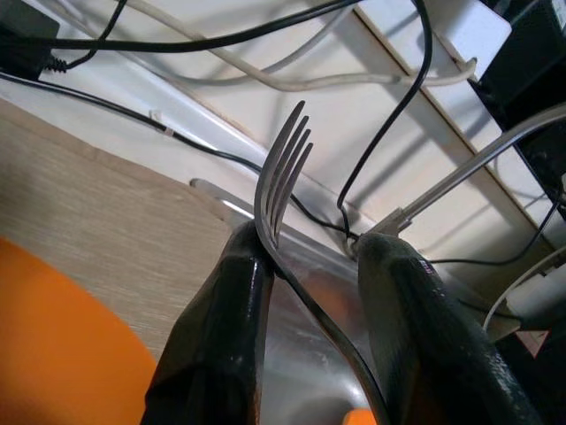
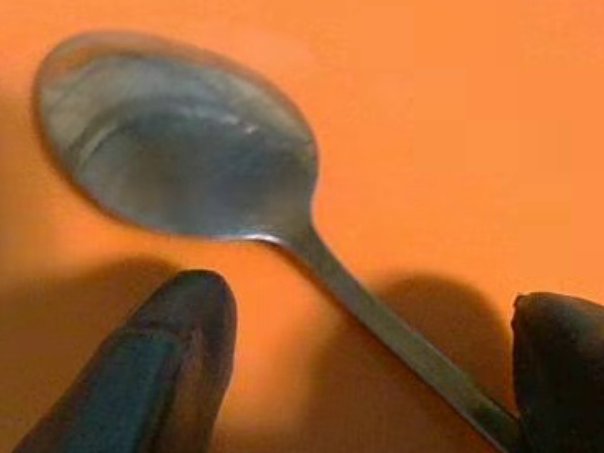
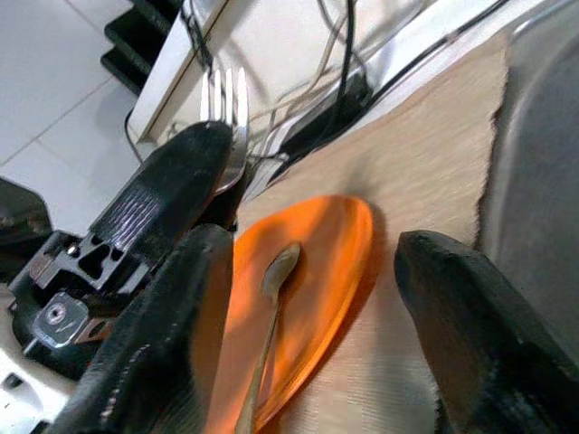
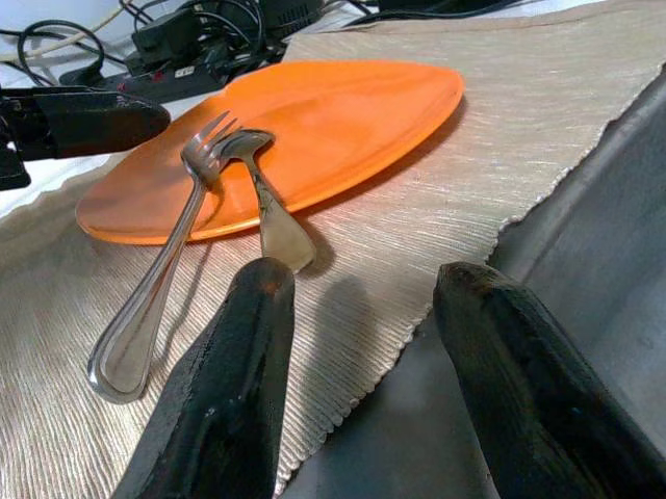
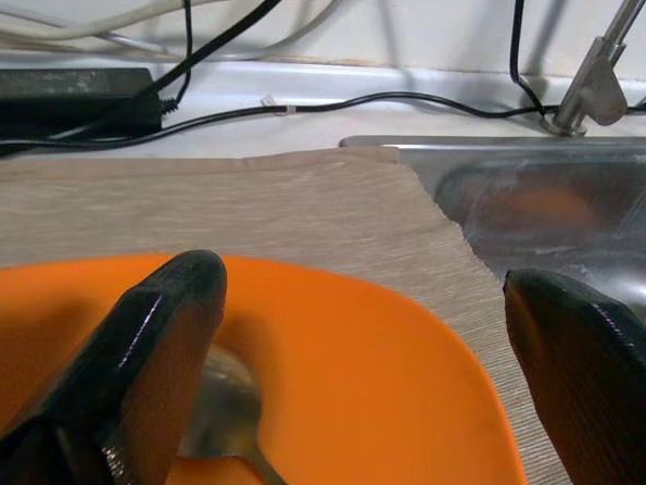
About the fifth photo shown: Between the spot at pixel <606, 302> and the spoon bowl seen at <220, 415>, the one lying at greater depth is the spoon bowl seen at <220, 415>.
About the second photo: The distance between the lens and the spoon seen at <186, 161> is five inches.
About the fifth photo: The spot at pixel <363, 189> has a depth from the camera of twelve inches.
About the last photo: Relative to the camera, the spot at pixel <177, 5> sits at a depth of twelve inches.
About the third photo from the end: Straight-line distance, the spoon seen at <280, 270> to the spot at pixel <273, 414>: five inches.
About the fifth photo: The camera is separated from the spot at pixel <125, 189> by eleven inches.
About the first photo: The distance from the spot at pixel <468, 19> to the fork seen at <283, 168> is twelve inches.
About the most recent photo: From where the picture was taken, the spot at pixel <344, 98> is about sixteen inches away.
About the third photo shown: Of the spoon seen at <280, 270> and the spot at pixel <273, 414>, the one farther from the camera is the spoon seen at <280, 270>.
